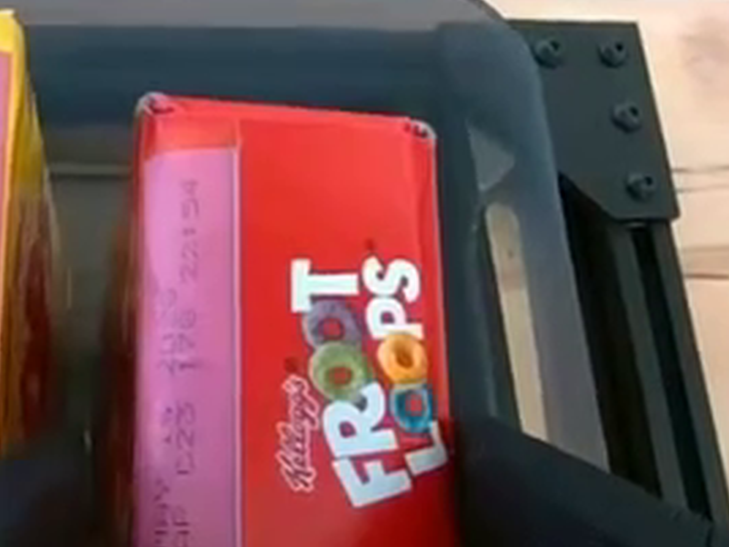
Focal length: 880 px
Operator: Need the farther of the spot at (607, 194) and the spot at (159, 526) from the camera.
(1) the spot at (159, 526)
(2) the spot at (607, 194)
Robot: 2
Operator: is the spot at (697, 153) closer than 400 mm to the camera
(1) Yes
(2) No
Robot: 1
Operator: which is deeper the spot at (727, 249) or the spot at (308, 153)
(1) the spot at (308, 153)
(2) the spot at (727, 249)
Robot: 2
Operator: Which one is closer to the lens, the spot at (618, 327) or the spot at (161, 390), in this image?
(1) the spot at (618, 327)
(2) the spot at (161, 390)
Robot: 2
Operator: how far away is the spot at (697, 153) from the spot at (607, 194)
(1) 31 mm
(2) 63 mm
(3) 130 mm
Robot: 2
